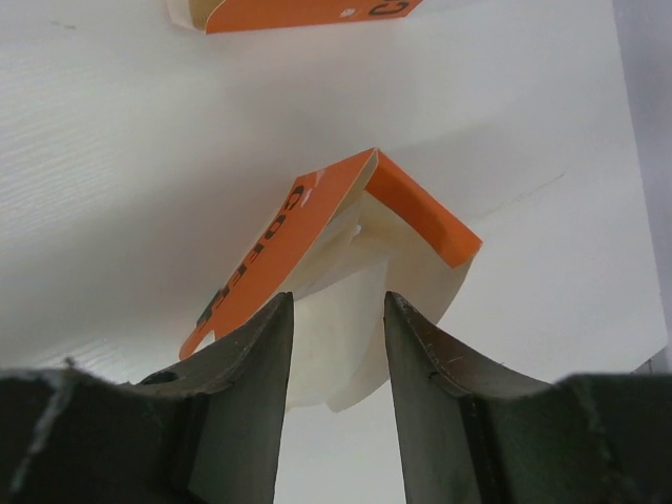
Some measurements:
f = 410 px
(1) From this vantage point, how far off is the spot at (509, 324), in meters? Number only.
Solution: 0.336
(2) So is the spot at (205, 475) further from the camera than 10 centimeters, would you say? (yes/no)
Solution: no
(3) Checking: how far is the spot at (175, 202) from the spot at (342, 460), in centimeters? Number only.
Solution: 21.1
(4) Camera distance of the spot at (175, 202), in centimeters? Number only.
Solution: 23.3
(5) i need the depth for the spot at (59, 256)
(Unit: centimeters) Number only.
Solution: 21.5
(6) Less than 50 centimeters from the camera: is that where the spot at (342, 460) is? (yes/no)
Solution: yes
